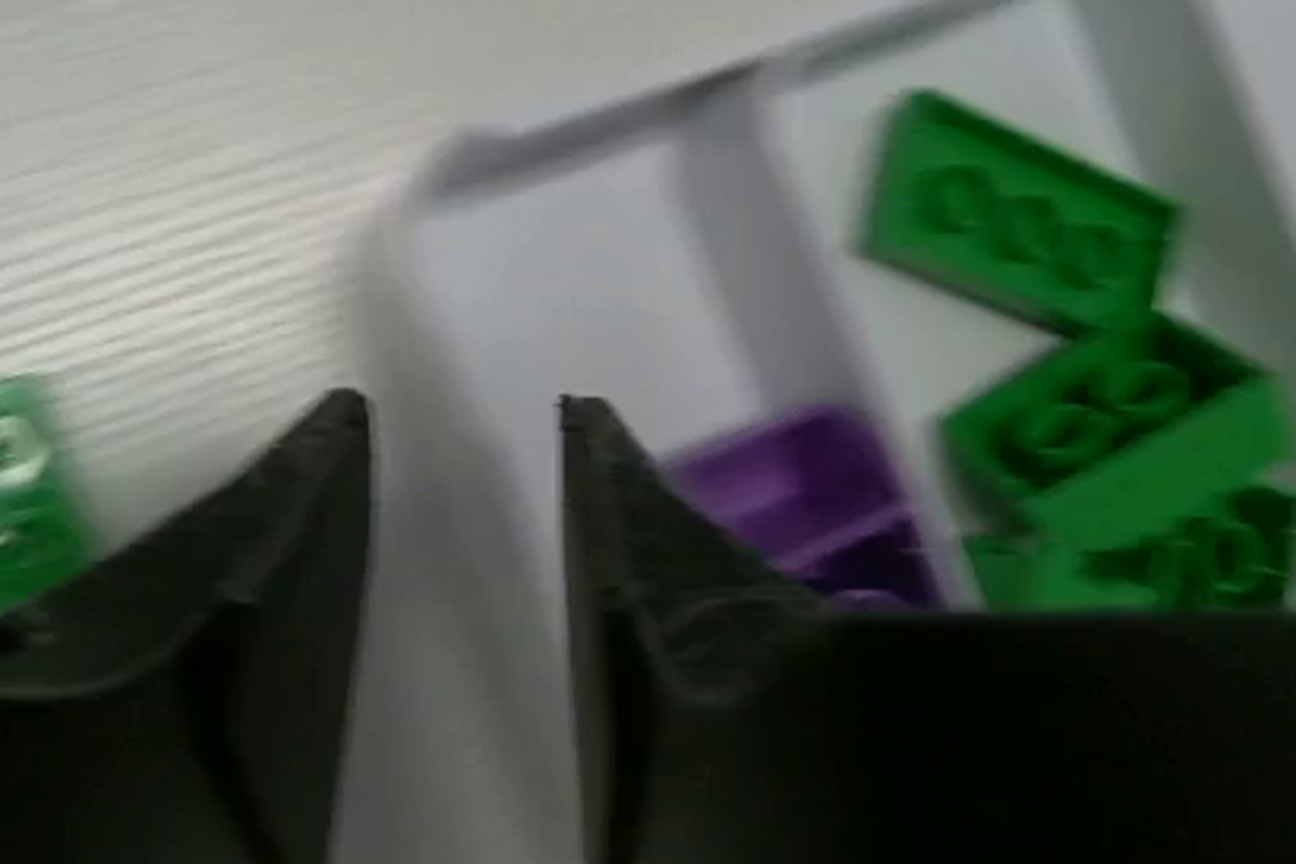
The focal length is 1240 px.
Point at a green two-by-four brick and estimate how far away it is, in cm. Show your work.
Pixel: (985, 209)
Edge pixels: (985, 302), (1047, 147)
Size in pixels = sqrt((1047 - 985)^2 + (302 - 147)^2) = 167 px
Actual size ≈ 3.2 cm
Distance from the camera = focal length * actual size / size in pixels = 1240 * 3.2 / 167 = 23.8 cm
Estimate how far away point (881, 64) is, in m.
0.24
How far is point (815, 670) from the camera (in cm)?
3.7
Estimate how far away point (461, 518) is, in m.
0.21
